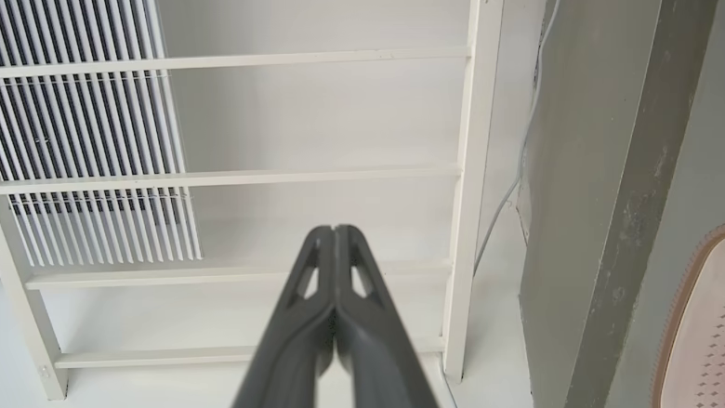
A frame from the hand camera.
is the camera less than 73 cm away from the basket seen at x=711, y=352 yes
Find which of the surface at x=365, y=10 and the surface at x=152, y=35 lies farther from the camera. surface at x=365, y=10
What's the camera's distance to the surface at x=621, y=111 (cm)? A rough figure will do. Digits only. 65
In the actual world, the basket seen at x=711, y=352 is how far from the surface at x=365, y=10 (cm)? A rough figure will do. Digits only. 69
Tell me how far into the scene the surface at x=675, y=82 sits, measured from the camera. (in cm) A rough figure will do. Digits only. 61
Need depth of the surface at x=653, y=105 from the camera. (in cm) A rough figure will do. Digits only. 64
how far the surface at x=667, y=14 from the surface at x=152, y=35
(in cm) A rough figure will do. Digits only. 71
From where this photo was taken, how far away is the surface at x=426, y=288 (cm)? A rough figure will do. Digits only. 92
